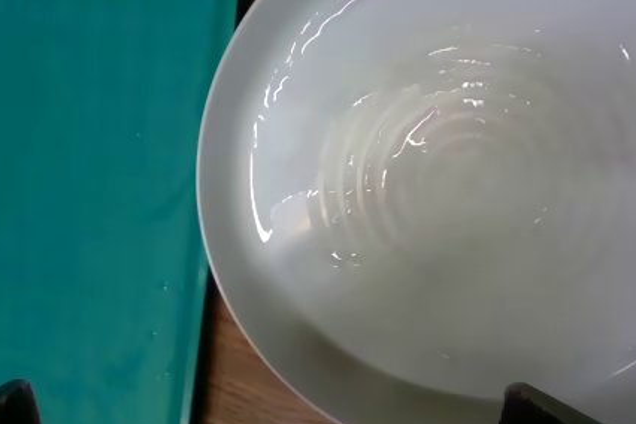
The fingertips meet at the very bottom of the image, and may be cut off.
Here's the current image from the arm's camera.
Question: What vertical offset, in the gripper frame, lies between the turquoise tray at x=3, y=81 and the gripper's approach axis (m)?
Answer: up: 0.040

Question: By how much, and which way, is the turquoise tray off to the side of the gripper (m)?
Answer: left: 0.129

Question: Would a 0.093m advance of the TCP along its approach vector fall short of the turquoise tray? Answer yes or no.
Answer: Yes

